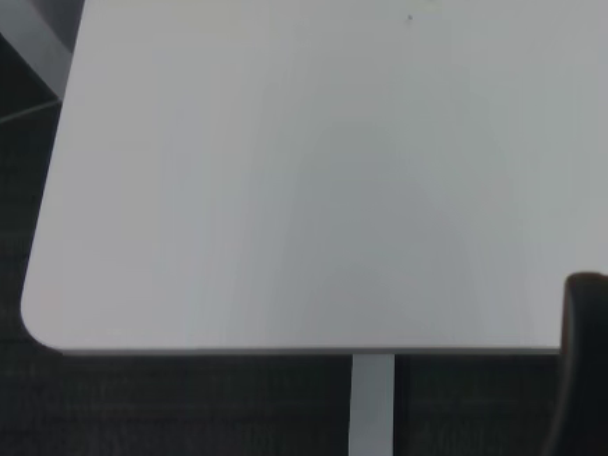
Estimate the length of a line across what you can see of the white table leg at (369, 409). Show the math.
Real span ~ 6.4 cm
Endpoints: (351, 409), (394, 410)
Span in the image = sqrt((394 - 351)**2 + (410 - 409)**2) = 43 px
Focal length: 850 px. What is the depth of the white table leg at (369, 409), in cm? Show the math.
Distance = focal length * real span / span in the image = 850 * 6.4 / 43 = 126.5 cm
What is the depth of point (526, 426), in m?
1.277
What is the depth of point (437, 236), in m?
0.507
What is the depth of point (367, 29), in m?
0.572
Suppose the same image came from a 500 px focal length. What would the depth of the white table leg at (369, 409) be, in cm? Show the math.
Distance = focal length * real span / span in the image = 500 * 6.4 / 43 = 74.4 cm
